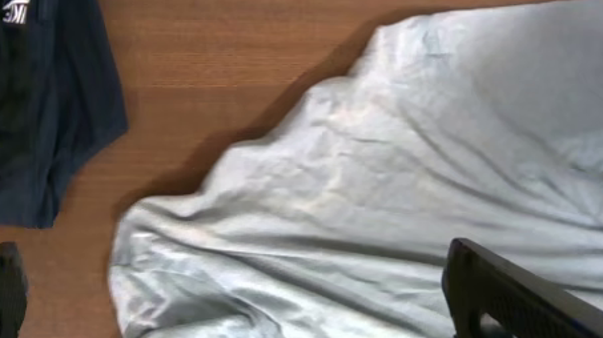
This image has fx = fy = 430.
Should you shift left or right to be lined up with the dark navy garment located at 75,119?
left

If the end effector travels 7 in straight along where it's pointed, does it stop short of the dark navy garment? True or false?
True

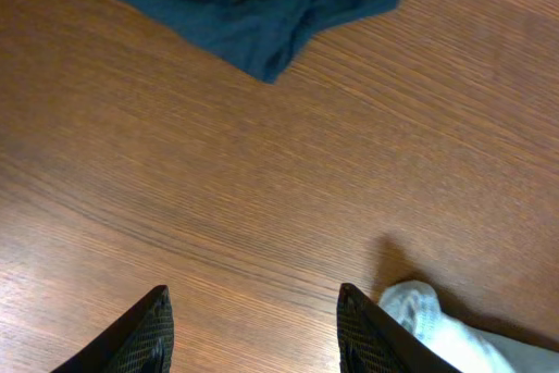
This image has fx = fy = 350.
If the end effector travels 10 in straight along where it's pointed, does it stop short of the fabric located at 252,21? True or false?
False

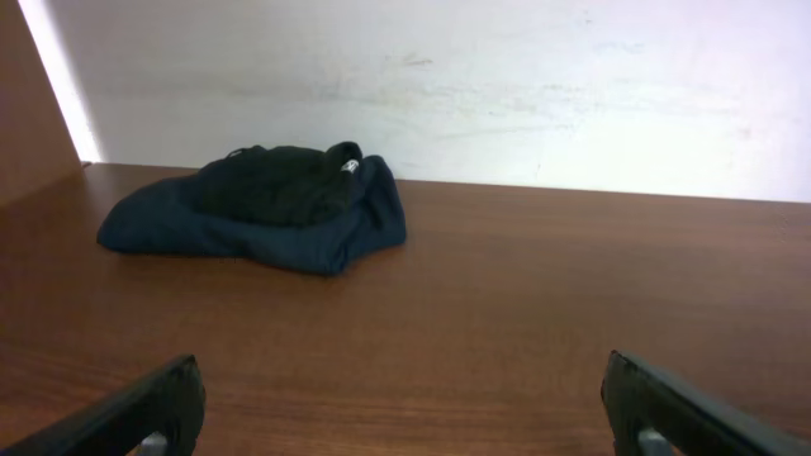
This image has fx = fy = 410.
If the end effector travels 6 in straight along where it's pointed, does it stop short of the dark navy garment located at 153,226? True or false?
True

